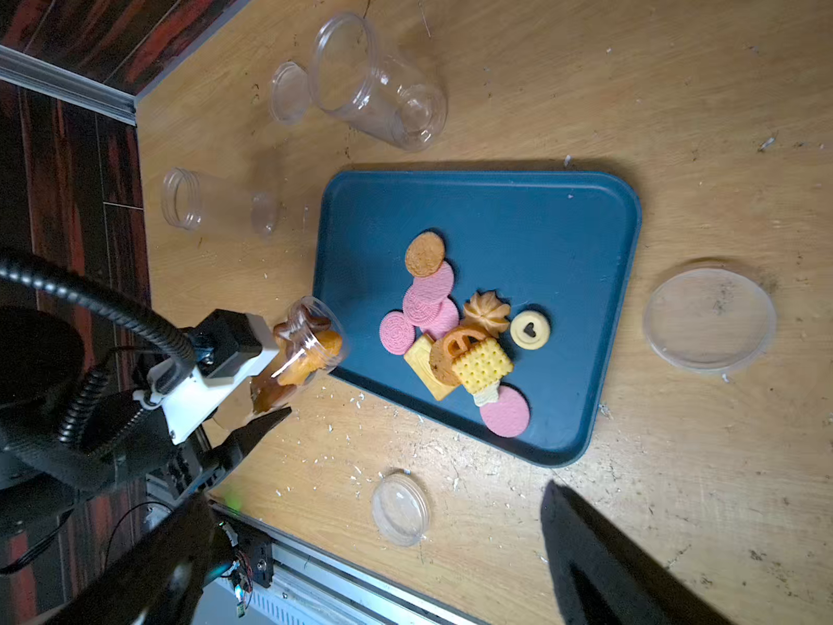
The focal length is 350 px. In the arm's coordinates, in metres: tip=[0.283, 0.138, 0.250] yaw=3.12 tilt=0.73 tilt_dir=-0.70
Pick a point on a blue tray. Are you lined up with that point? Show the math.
Blue tray: pixel (539, 233)
Where the gripper would land if lowered vertically: (540, 367)
Offset right in the image: about -0.002 m
Offset up in the image: about 0.104 m
Image right, in the arm's axes = (cos(yaw), sin(yaw)) = (cos(3.12), sin(3.12)) = (-1.000, 0.022)
Image up, in the arm's axes = (-sin(yaw), cos(yaw)) = (-0.022, -1.000)
Move = offset right * image right + offset up * image up = -0.002 * (-1.000, 0.022) + 0.104 * (-0.022, -1.000) = (0.000, -0.104) m
New position = tip + move = (0.283, 0.138) + (0.000, -0.104) = (0.283, 0.034) m
Distance to move = sqrt(0.000^2 + (-0.104)^2) = 0.104 m
Lined up (within 0.02 m)? 0.104 >= 0.02, so no
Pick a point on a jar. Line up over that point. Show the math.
Jar: pixel (310, 335)
Where the gripper would land if lowered vertically: (540, 367)
Offset right in the image: about -0.151 m
Offset up in the image: about 0.025 m
Image right, in the arm's axes = (cos(yaw), sin(yaw)) = (cos(3.12), sin(3.12)) = (-1.000, 0.022)
Image up, in the arm's axes = (-sin(yaw), cos(yaw)) = (-0.022, -1.000)
Move = offset right * image right + offset up * image up = -0.151 * (-1.000, 0.022) + 0.025 * (-0.022, -1.000) = (0.150, -0.028) m
New position = tip + move = (0.283, 0.138) + (0.150, -0.028) = (0.433, 0.110) m
Distance to move = sqrt(0.150^2 + (-0.028)^2) = 0.153 m
Lined up to begin with (within 0.02 m)? 0.153 >= 0.02, so no
